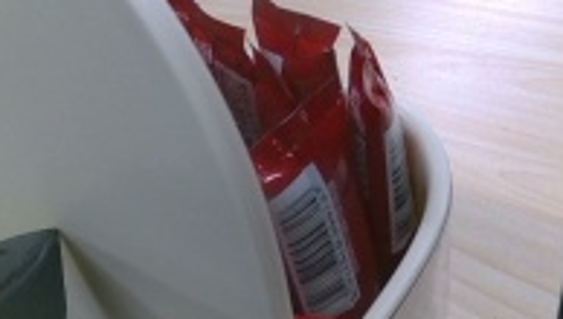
farther item, the spot at pixel x=280, y=314 vs the spot at pixel x=27, y=181: The spot at pixel x=27, y=181
closer one (the spot at pixel x=555, y=105, the spot at pixel x=445, y=39): The spot at pixel x=555, y=105
measured depth of the spot at pixel x=448, y=91: 35.7 cm
more distant of the spot at pixel x=486, y=88 / the spot at pixel x=13, y=13: The spot at pixel x=486, y=88
